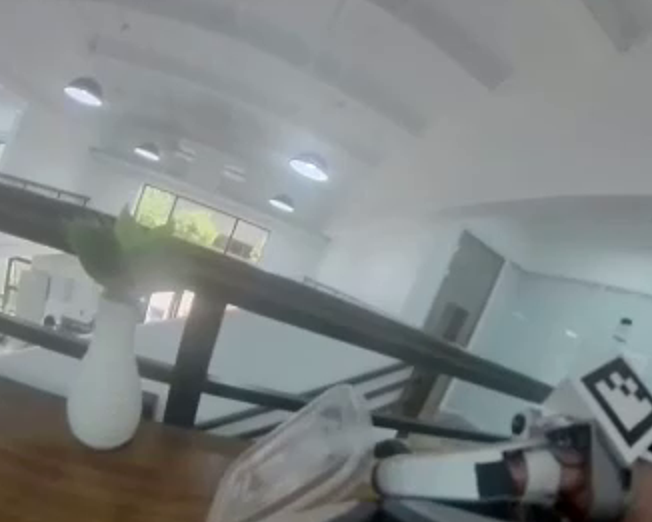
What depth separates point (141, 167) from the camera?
6.460m

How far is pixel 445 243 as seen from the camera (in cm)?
355.9

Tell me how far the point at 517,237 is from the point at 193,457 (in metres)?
4.156

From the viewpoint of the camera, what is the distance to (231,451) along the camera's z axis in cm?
41.9

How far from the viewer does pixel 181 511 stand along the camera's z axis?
10.49 inches

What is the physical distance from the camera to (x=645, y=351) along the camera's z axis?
6.605ft

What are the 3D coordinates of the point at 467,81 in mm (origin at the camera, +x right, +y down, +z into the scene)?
(1475, -2111, 3146)

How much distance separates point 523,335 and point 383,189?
2938 mm

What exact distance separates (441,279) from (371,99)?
2.668m

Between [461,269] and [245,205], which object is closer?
[461,269]

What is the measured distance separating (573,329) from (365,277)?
2.967 meters

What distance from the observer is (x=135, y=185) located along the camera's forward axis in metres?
6.506

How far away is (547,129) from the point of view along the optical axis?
2.048 m

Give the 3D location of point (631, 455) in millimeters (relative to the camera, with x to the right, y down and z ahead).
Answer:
(158, 89, 87)

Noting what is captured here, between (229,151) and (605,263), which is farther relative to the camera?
(229,151)

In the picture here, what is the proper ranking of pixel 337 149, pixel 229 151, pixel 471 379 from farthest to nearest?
pixel 229 151 > pixel 337 149 > pixel 471 379

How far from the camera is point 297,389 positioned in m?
2.093

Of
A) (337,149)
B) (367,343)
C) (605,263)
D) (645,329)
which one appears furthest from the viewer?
(337,149)

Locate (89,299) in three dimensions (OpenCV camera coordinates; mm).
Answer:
(-5468, 545, 6234)

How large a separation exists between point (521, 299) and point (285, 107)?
4636 millimetres

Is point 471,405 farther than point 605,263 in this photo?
Yes

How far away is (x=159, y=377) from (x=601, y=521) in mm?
627

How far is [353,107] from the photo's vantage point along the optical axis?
172.73 inches
